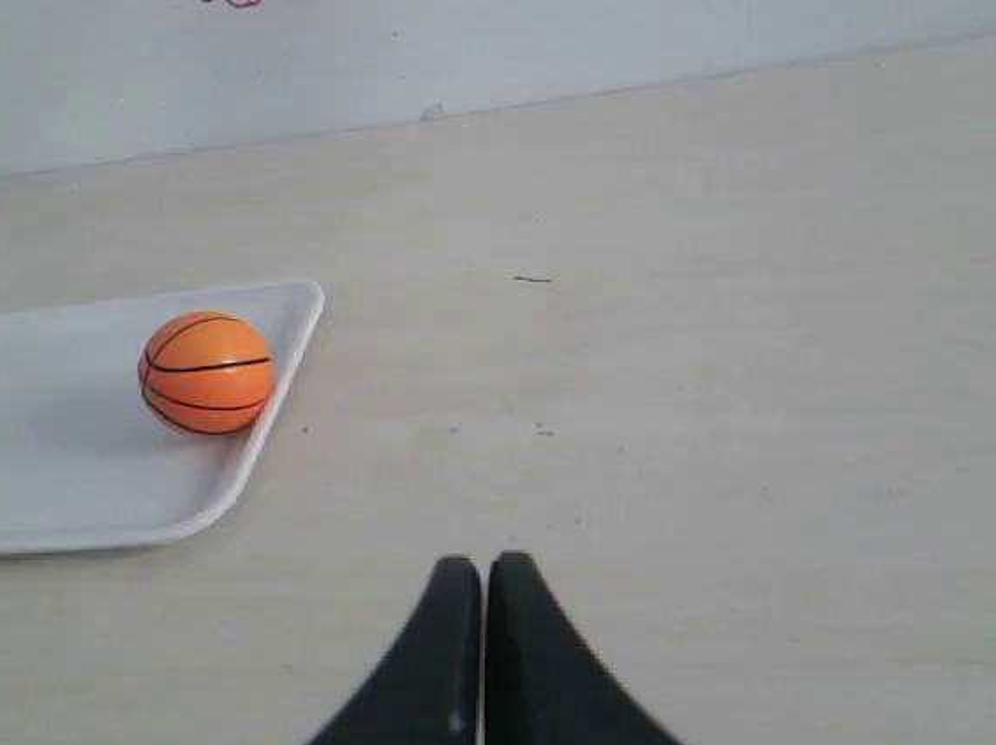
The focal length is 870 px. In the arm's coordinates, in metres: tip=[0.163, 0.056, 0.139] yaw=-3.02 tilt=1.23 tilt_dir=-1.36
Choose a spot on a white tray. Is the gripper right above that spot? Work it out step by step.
White tray: pixel (32, 458)
Going straight down, the gripper lands: below the picture
Offset right in the picture: about -0.274 m
Offset up in the picture: about 0.246 m
Picture right, in the arm's axes = (cos(yaw), sin(yaw)) = (cos(-3.02), sin(-3.02)) = (-0.993, -0.121)
Picture up, in the arm's axes = (-sin(yaw), cos(yaw)) = (0.121, -0.993)
Move = offset right * picture right + offset up * picture up = -0.274 * (-0.993, -0.121) + 0.246 * (0.121, -0.993) = (0.302, -0.211) m
Target = tip + move = (0.163, 0.056) + (0.302, -0.211) = (0.465, -0.155) m
Distance to move = sqrt(0.302^2 + (-0.211)^2) = 0.368 m
Lined up (within 0.02 m)? 0.368 >= 0.02, so no
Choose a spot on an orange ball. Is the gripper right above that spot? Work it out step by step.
Orange ball: pixel (205, 370)
Going straight down, the gripper lands: below the picture
Offset right in the picture: about -0.161 m
Offset up in the picture: about 0.241 m
Picture right, in the arm's axes = (cos(yaw), sin(yaw)) = (cos(-3.02), sin(-3.02)) = (-0.993, -0.121)
Picture up, in the arm's axes = (-sin(yaw), cos(yaw)) = (0.121, -0.993)
Move = offset right * picture right + offset up * picture up = -0.161 * (-0.993, -0.121) + 0.241 * (0.121, -0.993) = (0.189, -0.220) m
Target = tip + move = (0.163, 0.056) + (0.189, -0.220) = (0.352, -0.164) m
Distance to move = sqrt(0.189^2 + (-0.220)^2) = 0.290 m
Lined up (within 0.02 m)? 0.290 >= 0.02, so no
